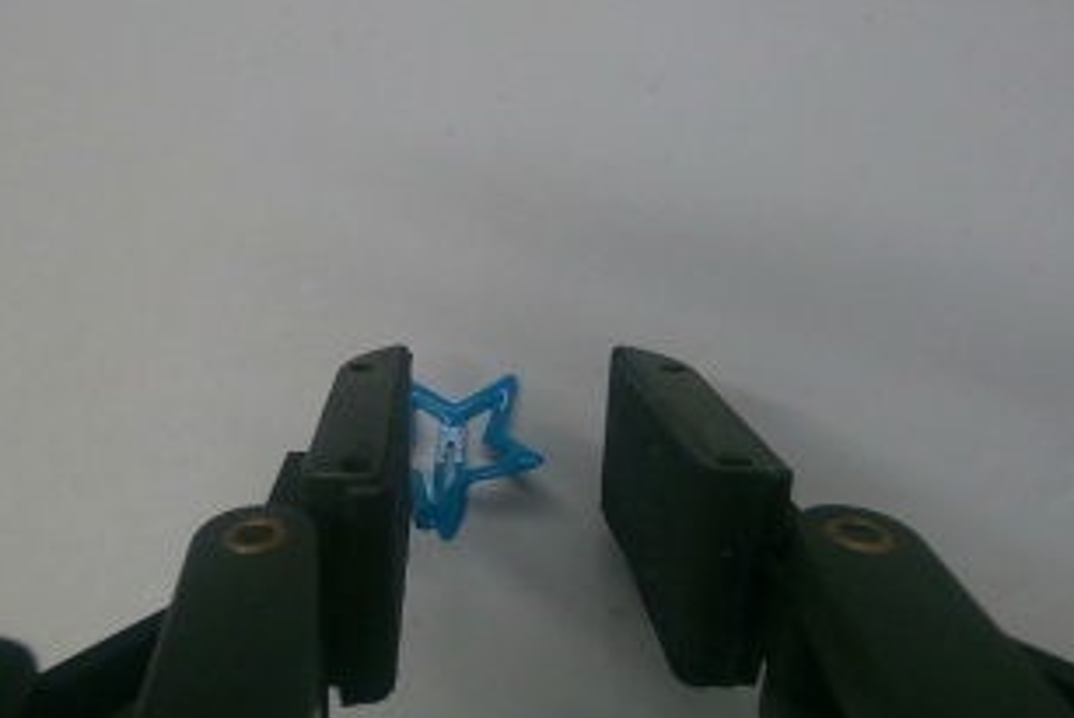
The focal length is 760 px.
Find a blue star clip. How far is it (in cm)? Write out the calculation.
Position in the image: (456, 474)
Edges: (435, 457), (540, 457)
Span in the image = 540 - 435 = 105 px
True span ~ 1.7 cm
Distance from the camera = focal length * true span / span in the image = 760 * 1.7 / 105 = 12.3 cm
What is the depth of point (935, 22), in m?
0.14
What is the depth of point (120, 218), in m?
0.16
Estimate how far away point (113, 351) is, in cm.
14.9
